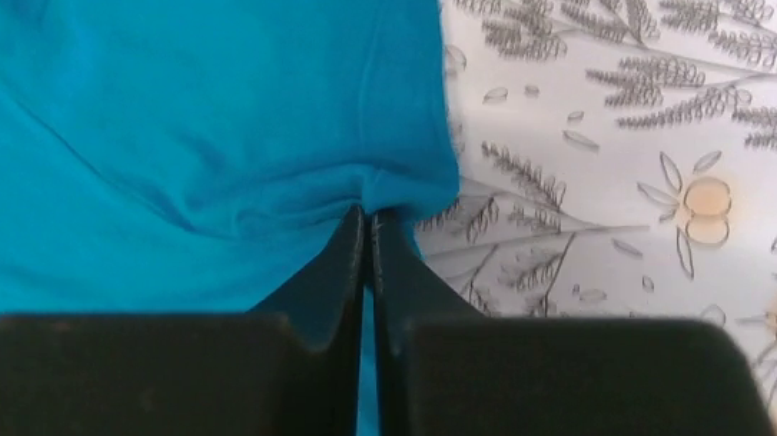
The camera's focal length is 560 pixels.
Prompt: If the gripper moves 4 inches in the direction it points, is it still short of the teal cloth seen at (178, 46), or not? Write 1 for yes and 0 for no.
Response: 0

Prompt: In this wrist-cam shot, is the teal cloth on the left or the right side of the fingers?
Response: left

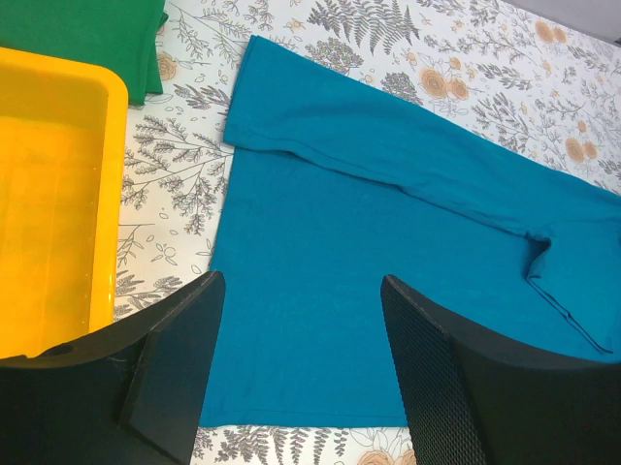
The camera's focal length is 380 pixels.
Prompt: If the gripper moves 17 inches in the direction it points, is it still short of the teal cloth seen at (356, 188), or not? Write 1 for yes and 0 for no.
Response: 0

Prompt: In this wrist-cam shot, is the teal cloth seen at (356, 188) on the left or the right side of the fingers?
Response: right

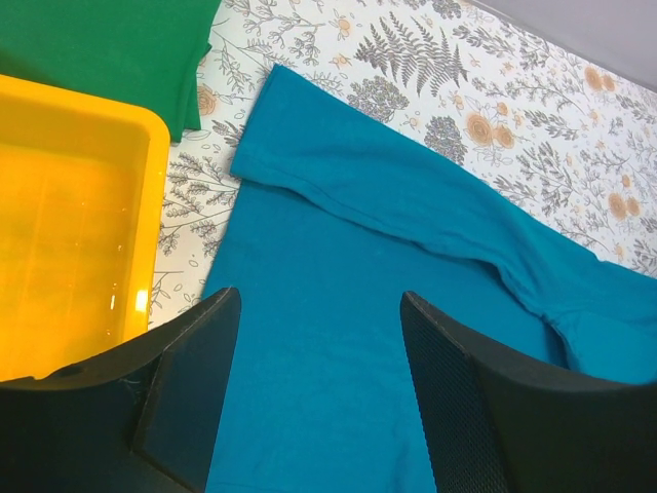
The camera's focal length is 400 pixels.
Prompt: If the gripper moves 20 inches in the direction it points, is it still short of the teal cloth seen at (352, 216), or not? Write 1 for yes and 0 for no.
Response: 0

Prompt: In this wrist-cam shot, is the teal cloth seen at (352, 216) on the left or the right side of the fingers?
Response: right

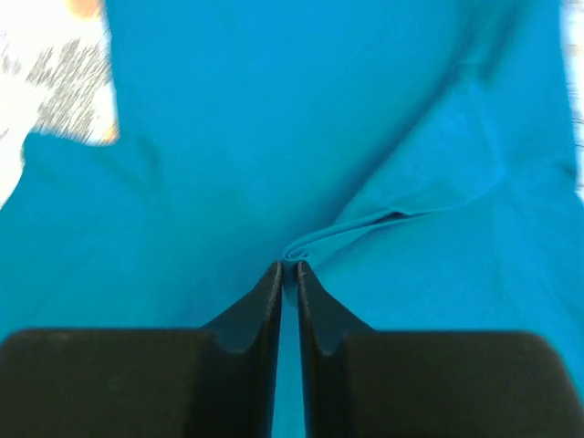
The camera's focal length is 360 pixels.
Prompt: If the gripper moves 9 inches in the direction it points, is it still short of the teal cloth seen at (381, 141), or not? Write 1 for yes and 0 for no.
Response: 0

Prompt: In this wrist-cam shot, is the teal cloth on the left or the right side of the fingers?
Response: right

